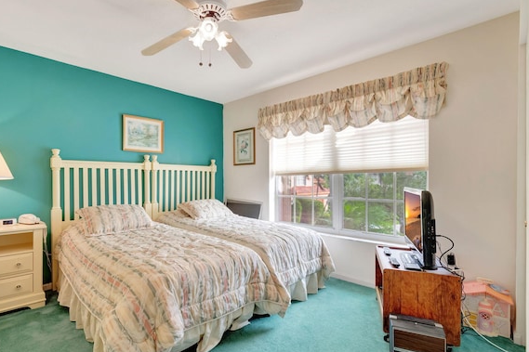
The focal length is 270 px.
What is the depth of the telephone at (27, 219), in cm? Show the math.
Edge pixels: (17, 219), (40, 219)
Physical size across the line of sight ≈ 21.3 cm
Size in the image = 40 - 17 = 23 px
Distance from the camera = focal length × physical size / size in the image = 270 × 21.3 / 23 = 250.0 cm
